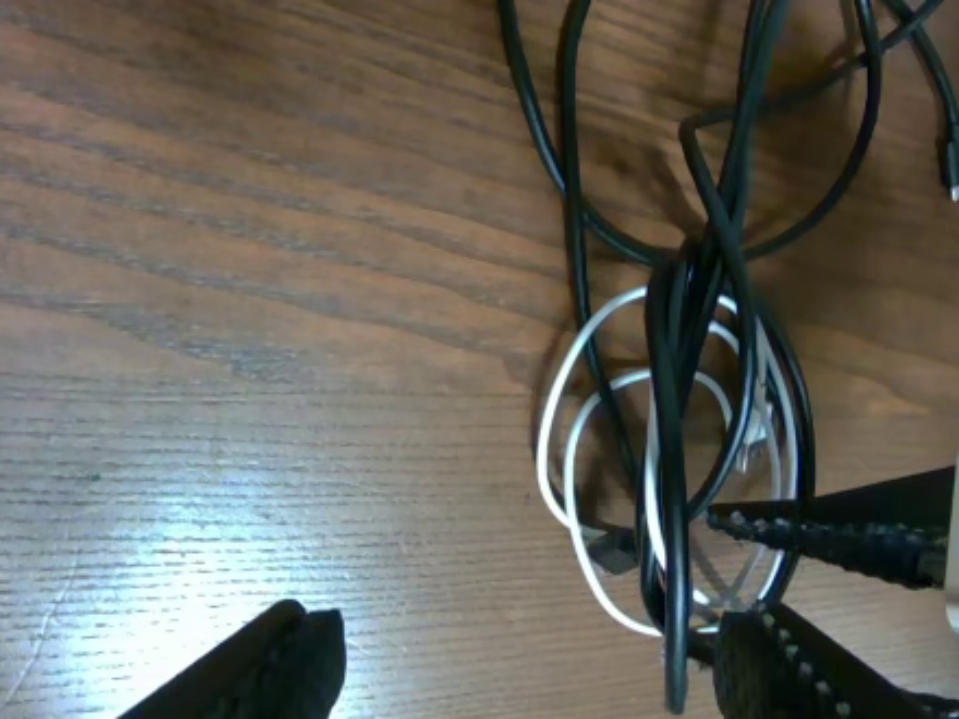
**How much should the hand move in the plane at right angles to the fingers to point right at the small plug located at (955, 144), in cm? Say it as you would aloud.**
right by seventeen centimetres / up by four centimetres

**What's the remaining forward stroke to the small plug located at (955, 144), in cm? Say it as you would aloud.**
twenty-two centimetres

